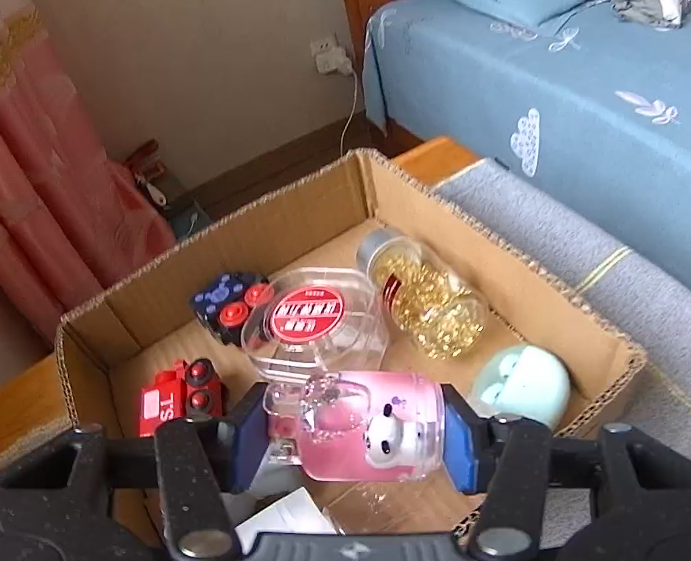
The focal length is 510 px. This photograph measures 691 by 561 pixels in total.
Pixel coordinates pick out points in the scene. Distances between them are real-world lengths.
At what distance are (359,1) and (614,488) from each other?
1.265 m

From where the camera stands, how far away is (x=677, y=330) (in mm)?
289

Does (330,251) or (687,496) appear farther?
(330,251)

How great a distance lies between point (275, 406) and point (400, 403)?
0.033m

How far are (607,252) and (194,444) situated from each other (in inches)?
13.61

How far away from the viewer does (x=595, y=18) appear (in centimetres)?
90.0

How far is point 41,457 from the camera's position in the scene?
8.0 centimetres

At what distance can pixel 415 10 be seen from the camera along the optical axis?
1054 mm

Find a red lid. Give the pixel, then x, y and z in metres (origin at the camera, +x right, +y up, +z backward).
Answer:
(308,326), at (-0.021, -0.025, -0.281)

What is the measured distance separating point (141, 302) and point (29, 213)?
0.352 m

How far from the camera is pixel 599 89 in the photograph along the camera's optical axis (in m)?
0.711

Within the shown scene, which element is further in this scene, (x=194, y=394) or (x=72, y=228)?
(x=72, y=228)

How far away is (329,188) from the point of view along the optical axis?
14.46 inches

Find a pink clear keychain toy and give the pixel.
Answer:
[360, 426]

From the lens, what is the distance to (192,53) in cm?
116.0

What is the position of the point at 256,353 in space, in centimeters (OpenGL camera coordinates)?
(-5.0, -4.1, -27.9)

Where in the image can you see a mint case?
[525, 386]

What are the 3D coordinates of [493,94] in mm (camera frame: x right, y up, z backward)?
(273, 344, -866)

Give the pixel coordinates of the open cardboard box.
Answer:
(503, 240)

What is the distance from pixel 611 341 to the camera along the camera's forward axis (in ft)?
0.718

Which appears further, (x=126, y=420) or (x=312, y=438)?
(x=126, y=420)
